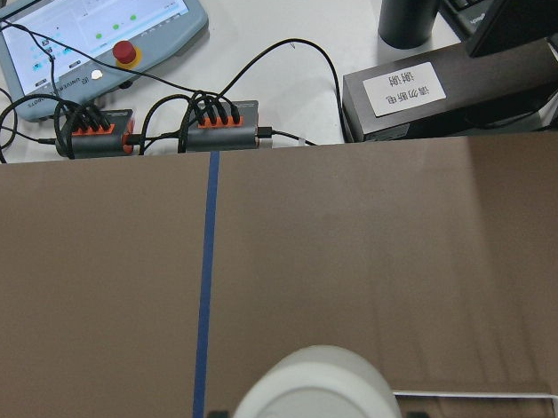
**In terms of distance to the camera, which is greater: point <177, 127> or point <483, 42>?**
Of the pair point <177, 127> and point <483, 42>, the one farther out is point <177, 127>.

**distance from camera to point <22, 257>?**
Point <22, 257> is at a depth of 42.0 centimeters.

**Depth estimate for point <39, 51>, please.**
The range from the camera to point <39, 51> is 59.5 centimeters.

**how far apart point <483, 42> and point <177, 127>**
The real-world distance between point <483, 42> and point <177, 127> is approximately 37.6 centimeters.

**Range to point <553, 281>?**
From the lens, point <553, 281> is about 34.8 centimeters away.

